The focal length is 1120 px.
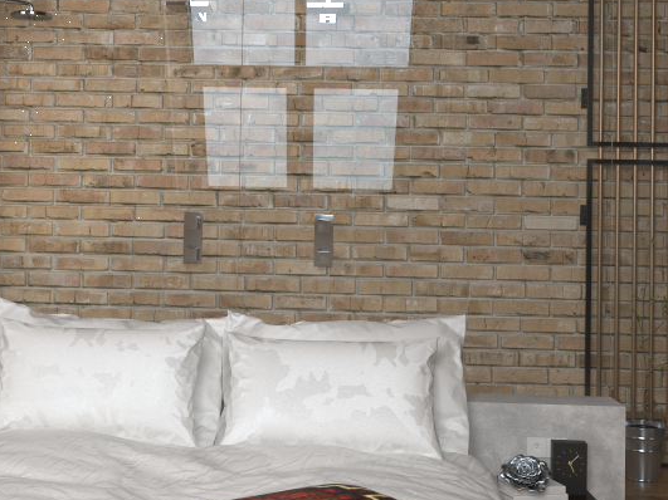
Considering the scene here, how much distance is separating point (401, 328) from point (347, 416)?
48 centimetres

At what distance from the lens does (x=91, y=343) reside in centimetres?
375

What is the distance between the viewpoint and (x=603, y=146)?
168 inches

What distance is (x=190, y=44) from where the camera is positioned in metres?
4.24

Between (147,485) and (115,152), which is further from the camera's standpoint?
(115,152)

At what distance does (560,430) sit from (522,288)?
1.77ft

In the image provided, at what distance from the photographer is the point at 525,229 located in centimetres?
429

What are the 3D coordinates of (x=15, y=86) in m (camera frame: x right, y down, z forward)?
(-1.24, -0.64, 4.24)

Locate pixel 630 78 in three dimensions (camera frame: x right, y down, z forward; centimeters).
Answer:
(137, -80, 524)

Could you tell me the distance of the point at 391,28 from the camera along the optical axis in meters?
4.25

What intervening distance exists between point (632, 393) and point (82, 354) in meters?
2.73

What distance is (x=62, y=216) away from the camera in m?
4.26

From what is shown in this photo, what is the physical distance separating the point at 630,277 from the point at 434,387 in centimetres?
174

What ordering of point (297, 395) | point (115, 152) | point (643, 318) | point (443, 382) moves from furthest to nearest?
point (643, 318) > point (115, 152) > point (443, 382) > point (297, 395)

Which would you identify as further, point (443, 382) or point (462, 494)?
point (443, 382)

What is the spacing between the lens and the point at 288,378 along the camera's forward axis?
3713mm

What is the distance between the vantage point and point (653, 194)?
17.3ft

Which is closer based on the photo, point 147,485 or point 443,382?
point 147,485

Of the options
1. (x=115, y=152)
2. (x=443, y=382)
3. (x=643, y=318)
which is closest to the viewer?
(x=443, y=382)

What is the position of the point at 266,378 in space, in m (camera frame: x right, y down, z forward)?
(-0.23, 0.42, 3.71)

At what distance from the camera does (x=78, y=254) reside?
4.27m

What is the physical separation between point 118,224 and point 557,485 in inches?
72.8

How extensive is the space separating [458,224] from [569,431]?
0.85 m
